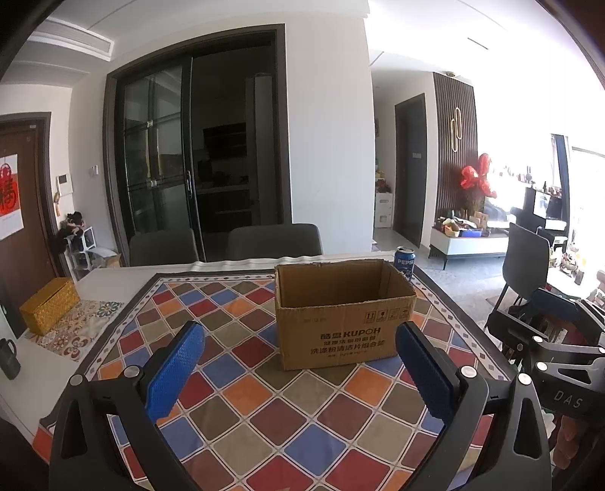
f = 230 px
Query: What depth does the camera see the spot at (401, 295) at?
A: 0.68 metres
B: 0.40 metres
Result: B: 0.40 metres
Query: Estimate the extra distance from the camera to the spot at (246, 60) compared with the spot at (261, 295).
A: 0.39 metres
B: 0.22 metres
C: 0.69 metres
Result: C: 0.69 metres
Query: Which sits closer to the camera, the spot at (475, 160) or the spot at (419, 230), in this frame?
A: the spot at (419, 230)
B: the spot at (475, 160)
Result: B: the spot at (475, 160)
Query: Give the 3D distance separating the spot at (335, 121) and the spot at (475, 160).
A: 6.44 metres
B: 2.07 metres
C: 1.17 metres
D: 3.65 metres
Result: B: 2.07 metres
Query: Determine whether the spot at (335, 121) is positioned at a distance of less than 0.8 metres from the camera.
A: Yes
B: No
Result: B: No
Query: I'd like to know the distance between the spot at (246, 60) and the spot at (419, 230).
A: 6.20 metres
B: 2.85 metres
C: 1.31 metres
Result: B: 2.85 metres
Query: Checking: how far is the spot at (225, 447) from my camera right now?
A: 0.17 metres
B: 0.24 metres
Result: B: 0.24 metres
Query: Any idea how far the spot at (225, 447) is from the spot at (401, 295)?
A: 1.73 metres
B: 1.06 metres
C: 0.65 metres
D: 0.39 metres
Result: D: 0.39 metres
